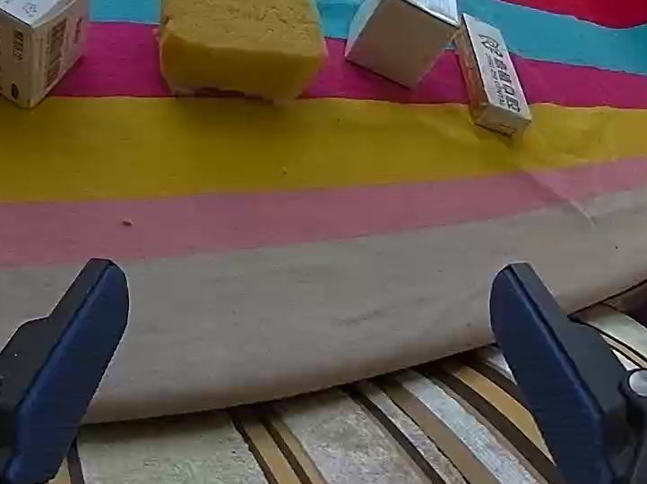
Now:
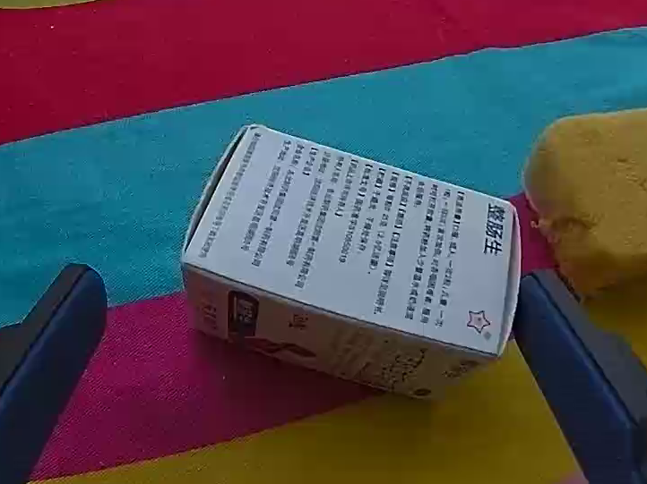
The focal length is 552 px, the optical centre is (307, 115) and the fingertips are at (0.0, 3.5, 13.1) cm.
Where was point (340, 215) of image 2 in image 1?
out of view
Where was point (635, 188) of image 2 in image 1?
[223, 10]
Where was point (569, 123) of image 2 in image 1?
out of view
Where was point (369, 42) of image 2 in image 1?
out of view
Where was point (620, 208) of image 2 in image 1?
[201, 16]
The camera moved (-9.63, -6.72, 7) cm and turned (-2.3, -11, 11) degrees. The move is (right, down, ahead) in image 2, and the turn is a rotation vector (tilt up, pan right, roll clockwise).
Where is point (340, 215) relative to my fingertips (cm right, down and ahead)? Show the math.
Same point in image 1: out of view, so can't triangulate
Depth ~ 11.3 cm
Right of the camera = (x - centre x) * depth / focal length = (340 - 307) * 11.3 / 552 = 0.7 cm
Down from the camera = (y - centre y) * depth / focal length = (215 - 115) * 11.3 / 552 = 2.0 cm
From the fingertips = (right, down, depth) - fingertips = (0.7, 2.0, 11.3) - (0.0, 3.5, 13.1) = (0.7, -1.5, -1.8) cm
Between the fingers? no
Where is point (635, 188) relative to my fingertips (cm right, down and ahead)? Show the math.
Same point in image 1: (223, 10)
Lens distortion: too large to triangulate
Depth ~ 14.1 cm
Right of the camera ~ 9.7 cm
Down from the camera ~ 2.1 cm
From the fingertips = (right, down, depth) - fingertips = (9.7, 2.1, 14.1) - (0.0, 3.5, 13.1) = (9.7, -1.4, 1.0) cm
Between the fingers? no
